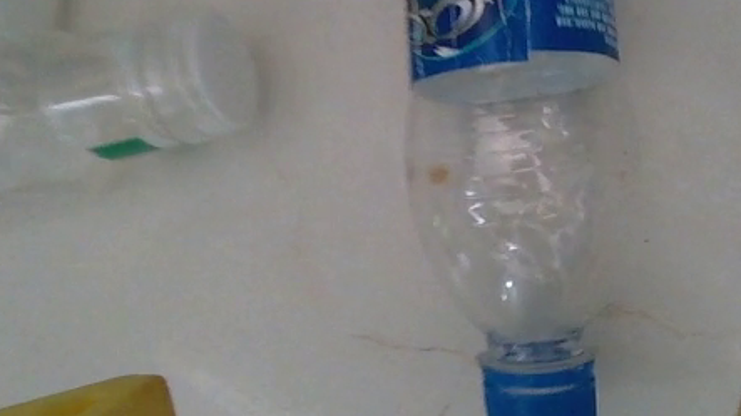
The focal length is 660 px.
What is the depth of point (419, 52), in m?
0.170
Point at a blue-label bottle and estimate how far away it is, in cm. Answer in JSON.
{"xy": [509, 60], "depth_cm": 15.7}
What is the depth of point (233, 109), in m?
0.205
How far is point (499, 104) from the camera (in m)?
0.187
